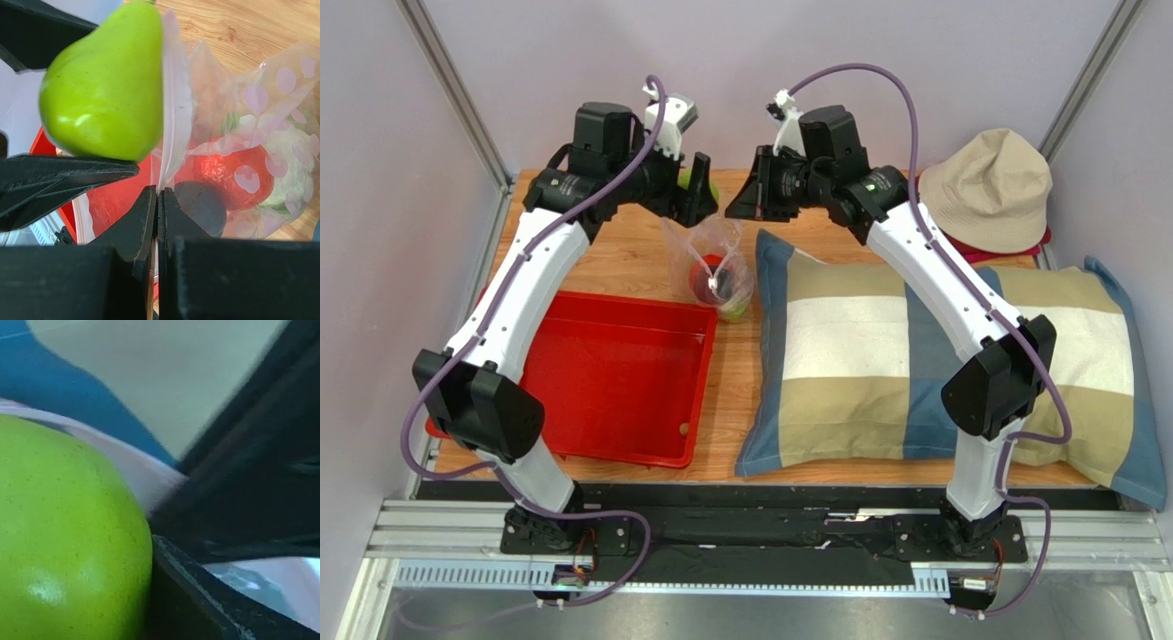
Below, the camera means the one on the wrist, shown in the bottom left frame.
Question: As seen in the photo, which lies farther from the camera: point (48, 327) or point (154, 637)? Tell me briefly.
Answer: Point (48, 327) is more distant.

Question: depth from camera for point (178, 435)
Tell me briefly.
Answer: Around 35.8 centimetres.

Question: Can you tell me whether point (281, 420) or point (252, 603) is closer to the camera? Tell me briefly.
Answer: Point (252, 603) is in front.

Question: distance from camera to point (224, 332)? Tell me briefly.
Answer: Close to 37.6 centimetres.

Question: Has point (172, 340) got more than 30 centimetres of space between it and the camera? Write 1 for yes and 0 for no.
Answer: 1

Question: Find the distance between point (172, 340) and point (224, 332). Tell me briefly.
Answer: I'd say 2.6 centimetres.

